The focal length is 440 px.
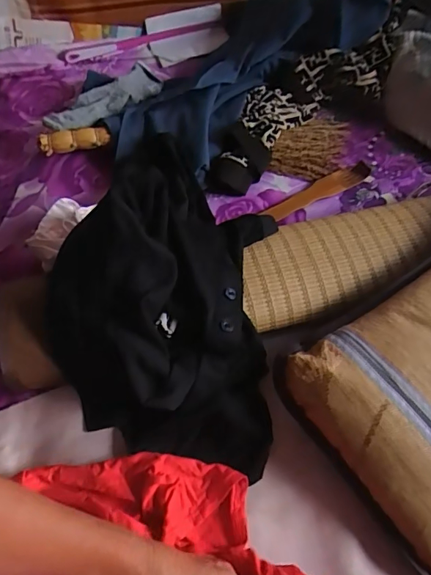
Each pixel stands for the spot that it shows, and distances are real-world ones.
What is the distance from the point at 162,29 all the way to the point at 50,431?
0.783 m

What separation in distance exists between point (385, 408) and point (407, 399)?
2.4cm

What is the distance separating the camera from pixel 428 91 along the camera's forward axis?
0.703m

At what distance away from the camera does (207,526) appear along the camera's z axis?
1.359ft

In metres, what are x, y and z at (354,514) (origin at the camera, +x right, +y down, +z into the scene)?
(0.133, 0.217, 0.423)

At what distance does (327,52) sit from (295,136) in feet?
0.490

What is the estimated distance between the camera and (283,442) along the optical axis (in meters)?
0.443

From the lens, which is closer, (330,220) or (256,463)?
(256,463)

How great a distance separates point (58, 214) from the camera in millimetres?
577

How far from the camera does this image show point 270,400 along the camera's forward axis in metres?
0.465

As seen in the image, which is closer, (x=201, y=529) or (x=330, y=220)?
(x=201, y=529)

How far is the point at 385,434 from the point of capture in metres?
0.394

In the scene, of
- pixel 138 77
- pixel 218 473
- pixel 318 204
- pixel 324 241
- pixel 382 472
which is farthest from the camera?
pixel 138 77

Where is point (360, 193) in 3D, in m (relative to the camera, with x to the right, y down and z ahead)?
(0.221, -0.143, 0.676)

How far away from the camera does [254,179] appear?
66.8 centimetres

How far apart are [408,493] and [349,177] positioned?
1.523 feet

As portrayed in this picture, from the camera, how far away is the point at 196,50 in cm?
88.1

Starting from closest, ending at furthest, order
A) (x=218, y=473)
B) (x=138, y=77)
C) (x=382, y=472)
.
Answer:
(x=382, y=472)
(x=218, y=473)
(x=138, y=77)

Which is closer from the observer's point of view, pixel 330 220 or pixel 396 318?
pixel 396 318

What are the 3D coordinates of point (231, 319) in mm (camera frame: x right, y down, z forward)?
(16, 32, 438)

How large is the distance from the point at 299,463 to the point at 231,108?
1.774 feet

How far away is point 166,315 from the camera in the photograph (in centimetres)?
44.5

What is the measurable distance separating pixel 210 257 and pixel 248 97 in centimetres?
37.6
